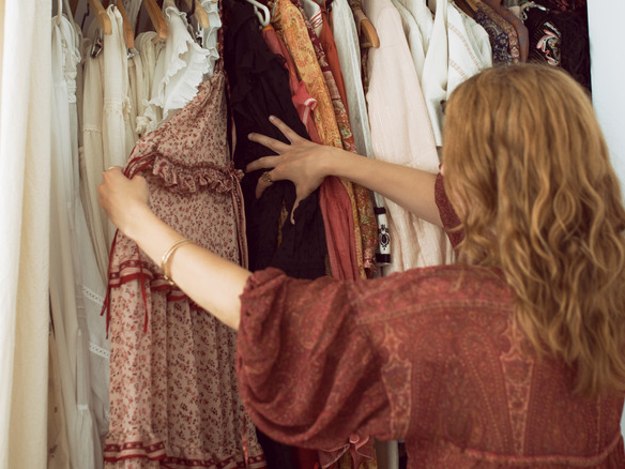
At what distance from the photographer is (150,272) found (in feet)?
4.22

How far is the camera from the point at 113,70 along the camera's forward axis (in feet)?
4.53

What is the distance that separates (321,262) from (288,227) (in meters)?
0.11

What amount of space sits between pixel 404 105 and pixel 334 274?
1.49 feet

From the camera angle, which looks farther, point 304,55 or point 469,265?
point 304,55

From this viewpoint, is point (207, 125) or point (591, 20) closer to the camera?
point (207, 125)

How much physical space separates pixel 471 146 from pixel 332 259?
535 mm

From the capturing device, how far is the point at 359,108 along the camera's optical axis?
62.4 inches

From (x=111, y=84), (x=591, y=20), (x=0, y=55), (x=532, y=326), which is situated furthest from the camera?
(x=591, y=20)

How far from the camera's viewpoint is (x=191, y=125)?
1404 mm

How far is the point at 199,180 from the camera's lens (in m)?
1.41

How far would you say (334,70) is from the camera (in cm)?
159

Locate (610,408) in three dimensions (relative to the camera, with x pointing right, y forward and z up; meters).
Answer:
(0.49, 1.04, -0.28)

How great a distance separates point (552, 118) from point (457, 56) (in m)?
0.69

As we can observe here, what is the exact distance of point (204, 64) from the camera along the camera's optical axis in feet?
4.71

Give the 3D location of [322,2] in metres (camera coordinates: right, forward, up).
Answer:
(0.03, 1.63, 0.58)

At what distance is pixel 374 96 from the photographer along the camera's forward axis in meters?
1.59

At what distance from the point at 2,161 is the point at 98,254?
0.35 meters

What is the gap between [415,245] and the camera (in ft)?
5.06

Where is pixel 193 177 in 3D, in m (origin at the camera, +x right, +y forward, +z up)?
(-0.26, 1.40, 0.12)

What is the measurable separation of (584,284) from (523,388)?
0.60ft

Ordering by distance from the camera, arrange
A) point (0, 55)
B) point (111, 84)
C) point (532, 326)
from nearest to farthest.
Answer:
point (532, 326) → point (0, 55) → point (111, 84)

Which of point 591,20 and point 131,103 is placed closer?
point 131,103
